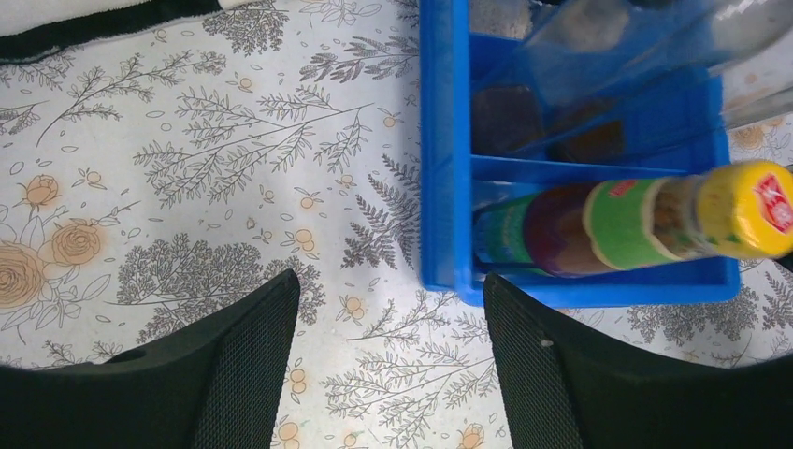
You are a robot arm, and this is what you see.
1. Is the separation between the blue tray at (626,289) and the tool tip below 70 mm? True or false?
false
